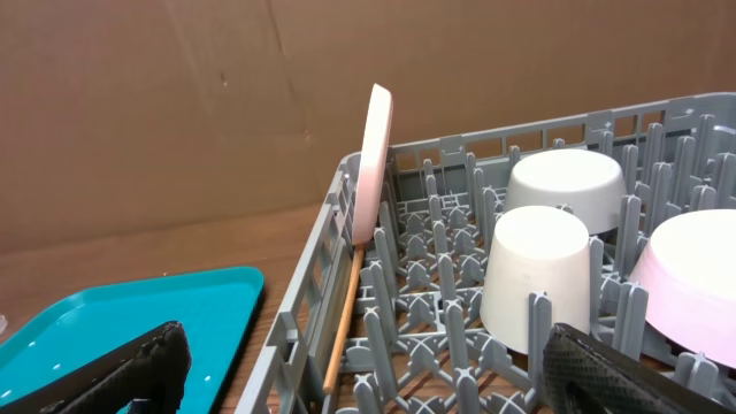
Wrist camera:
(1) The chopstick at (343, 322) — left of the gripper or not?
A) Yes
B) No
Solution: A
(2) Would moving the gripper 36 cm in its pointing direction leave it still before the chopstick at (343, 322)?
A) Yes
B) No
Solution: B
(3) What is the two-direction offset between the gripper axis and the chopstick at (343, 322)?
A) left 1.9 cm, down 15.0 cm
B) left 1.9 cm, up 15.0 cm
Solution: A
